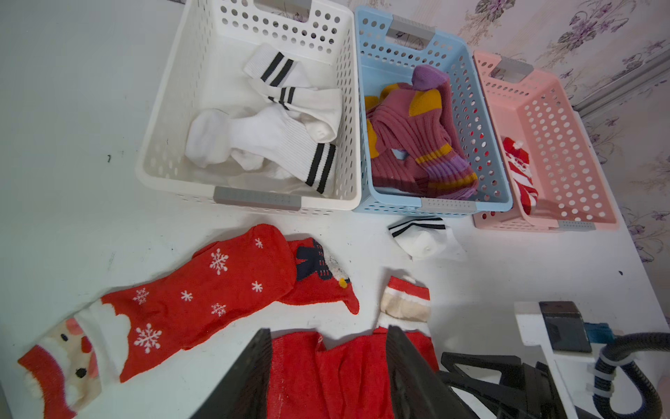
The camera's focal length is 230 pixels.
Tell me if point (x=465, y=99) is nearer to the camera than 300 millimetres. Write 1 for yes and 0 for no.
0
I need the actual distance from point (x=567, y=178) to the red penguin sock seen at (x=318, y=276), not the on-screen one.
495 millimetres
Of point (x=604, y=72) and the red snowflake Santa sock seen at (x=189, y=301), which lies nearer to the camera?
the red snowflake Santa sock seen at (x=189, y=301)
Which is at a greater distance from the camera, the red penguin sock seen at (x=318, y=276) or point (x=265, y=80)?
point (x=265, y=80)
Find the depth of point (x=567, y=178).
432 millimetres
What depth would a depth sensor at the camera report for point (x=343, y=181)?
293 millimetres
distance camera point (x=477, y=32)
474 millimetres
